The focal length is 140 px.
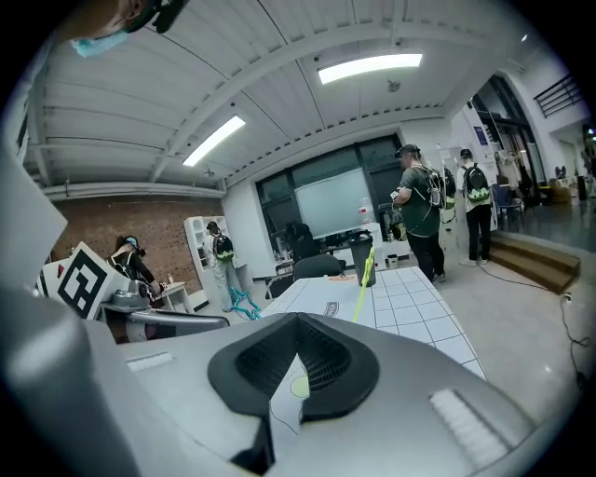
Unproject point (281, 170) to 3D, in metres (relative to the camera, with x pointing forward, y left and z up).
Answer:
(3.183, 0.401, 1.751)

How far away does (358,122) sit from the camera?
2102 mm

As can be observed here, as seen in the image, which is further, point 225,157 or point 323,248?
point 323,248

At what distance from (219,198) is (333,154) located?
3163 millimetres

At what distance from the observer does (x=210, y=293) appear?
260.6 centimetres

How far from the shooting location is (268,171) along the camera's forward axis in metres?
3.105

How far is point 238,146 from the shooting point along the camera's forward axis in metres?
2.235

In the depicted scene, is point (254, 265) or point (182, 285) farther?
point (254, 265)

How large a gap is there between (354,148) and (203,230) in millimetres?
3700

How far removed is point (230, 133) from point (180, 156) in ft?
4.083

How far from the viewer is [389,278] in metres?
0.492

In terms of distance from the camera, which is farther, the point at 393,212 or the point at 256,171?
the point at 256,171

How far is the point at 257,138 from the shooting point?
2.171m

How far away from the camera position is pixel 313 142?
97.79 inches

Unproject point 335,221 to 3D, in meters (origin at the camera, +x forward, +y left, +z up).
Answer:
(3.031, -0.828, 0.461)

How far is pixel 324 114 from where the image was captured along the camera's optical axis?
189.1 cm

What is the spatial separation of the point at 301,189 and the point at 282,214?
2.505 ft

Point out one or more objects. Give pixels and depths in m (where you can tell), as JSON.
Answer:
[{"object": "dark lidded tumbler", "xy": [356, 257], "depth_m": 0.495}, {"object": "yellow-green star stick", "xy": [364, 279]}, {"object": "teal star stick", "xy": [241, 301]}]
